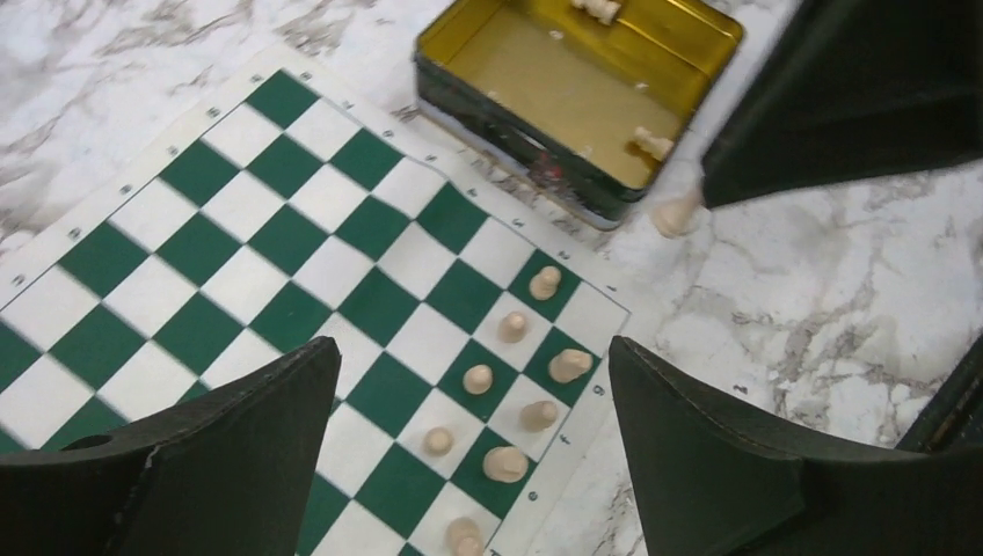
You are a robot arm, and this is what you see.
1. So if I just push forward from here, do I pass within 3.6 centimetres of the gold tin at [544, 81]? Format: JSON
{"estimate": false}
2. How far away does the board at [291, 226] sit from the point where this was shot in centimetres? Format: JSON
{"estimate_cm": 31.3}
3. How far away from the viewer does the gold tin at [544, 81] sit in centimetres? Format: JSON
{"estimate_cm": 37.3}
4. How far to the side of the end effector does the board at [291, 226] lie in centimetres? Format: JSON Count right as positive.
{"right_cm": -12.0}
